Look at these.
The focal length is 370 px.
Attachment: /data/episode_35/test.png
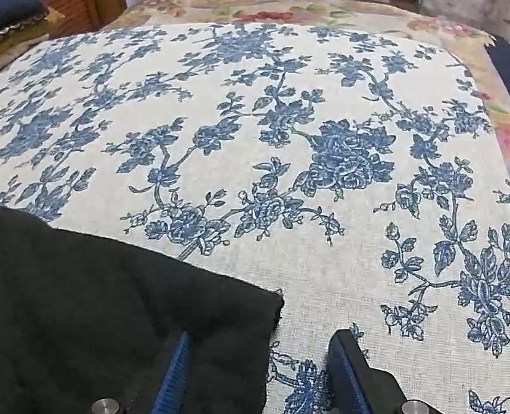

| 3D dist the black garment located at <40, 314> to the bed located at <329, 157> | 0.155 m |
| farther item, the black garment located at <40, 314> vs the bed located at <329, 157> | the bed |
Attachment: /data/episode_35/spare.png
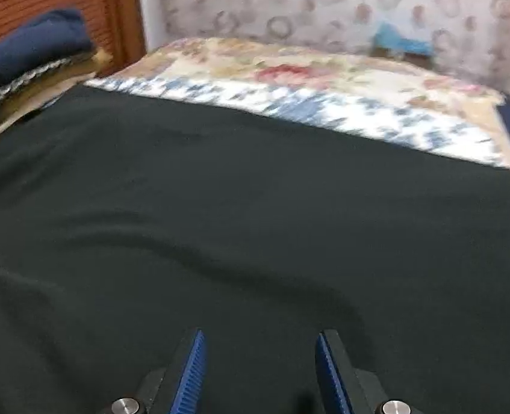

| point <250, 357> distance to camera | 0.144 m |
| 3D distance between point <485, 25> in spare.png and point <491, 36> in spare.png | 0.068 m |
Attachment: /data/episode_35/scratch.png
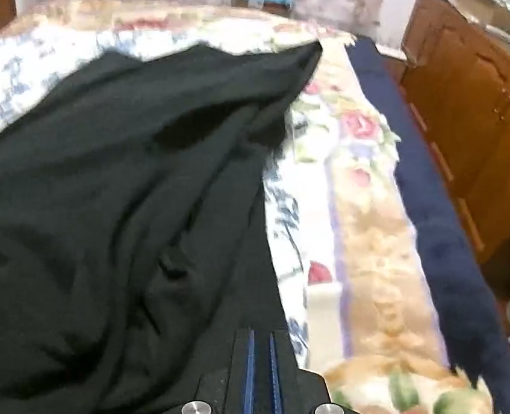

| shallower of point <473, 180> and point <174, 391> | point <174, 391> |
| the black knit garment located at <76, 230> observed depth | 0.165 m |
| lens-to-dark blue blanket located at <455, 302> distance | 0.516 m |
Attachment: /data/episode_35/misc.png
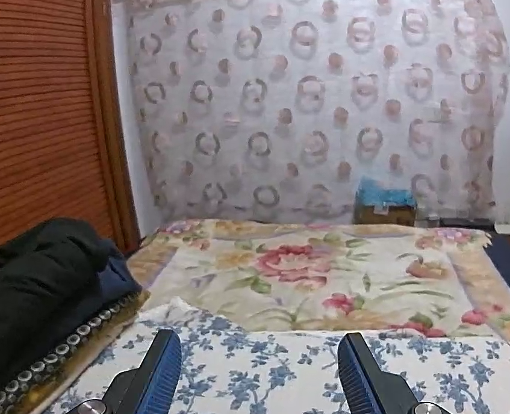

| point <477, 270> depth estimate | 1.054 m |
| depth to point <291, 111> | 2.042 m |
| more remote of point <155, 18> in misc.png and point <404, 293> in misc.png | point <155, 18> in misc.png |
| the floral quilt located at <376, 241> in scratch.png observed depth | 0.588 m |
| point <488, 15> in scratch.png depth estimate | 1.202 m |
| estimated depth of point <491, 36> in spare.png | 1.526 m |
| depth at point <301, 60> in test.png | 0.273 m |
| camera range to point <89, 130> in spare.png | 0.318 m |
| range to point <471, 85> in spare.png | 1.203 m |
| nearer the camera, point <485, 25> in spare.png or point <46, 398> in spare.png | point <46, 398> in spare.png |
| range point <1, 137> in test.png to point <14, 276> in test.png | 0.168 m |
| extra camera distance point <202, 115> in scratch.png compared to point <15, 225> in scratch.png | 0.071 m |
